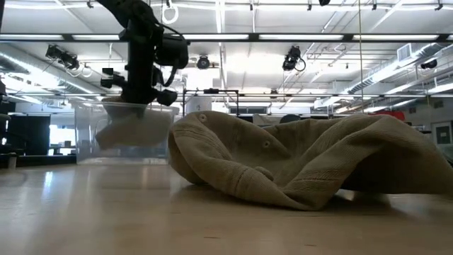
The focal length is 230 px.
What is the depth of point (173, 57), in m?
0.540
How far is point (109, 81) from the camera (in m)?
0.553
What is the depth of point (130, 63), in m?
0.519
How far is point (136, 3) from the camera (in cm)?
49.9
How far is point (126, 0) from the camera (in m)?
0.492
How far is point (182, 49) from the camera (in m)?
0.543
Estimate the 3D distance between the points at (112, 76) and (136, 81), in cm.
7.8
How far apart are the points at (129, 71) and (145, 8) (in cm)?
14.2
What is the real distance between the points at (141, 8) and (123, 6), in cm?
3.5
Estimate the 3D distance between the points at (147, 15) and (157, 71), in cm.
13.5
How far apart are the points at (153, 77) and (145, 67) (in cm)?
5.3
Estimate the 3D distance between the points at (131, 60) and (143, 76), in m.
0.041
